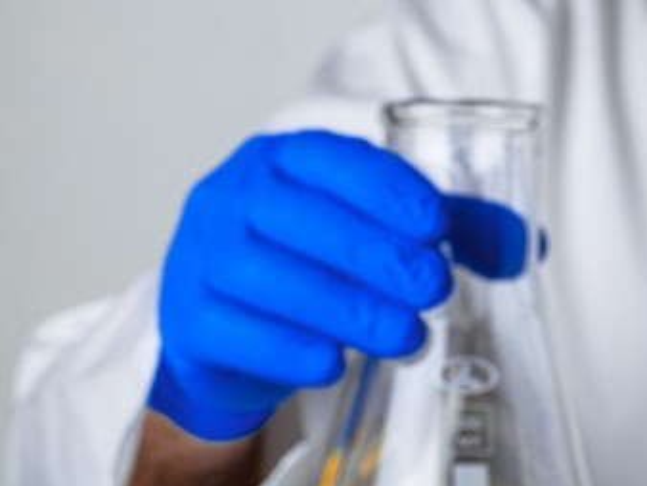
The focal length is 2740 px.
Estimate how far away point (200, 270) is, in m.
1.032
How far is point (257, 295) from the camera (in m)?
0.985
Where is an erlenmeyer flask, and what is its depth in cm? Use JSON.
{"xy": [462, 437], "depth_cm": 84.0}
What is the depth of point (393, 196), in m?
0.865
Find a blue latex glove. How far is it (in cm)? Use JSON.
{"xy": [305, 274], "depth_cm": 96.7}
